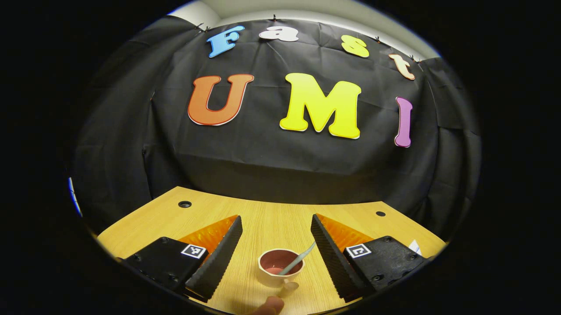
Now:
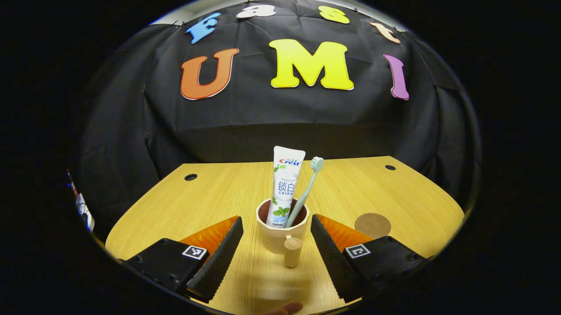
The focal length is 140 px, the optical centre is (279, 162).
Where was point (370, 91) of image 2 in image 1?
[374, 140]
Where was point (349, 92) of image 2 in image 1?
[353, 140]
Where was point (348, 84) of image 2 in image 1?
[354, 133]
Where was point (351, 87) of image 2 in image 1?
[357, 136]
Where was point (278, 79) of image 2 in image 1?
[287, 120]
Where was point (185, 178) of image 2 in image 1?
[178, 204]
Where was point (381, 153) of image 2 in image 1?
[373, 199]
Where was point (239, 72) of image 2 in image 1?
[250, 104]
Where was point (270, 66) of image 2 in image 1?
[282, 104]
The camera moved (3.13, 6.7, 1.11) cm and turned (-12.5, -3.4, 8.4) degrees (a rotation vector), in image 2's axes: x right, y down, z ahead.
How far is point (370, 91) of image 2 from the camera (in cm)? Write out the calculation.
Same point in image 1: (374, 140)
Lens distortion: too large to triangulate
Depth by eye ≈ 44.4 cm
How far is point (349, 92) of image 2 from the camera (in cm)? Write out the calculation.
Same point in image 1: (353, 140)
Lens distortion: too large to triangulate
Depth by eye ≈ 45.9 cm
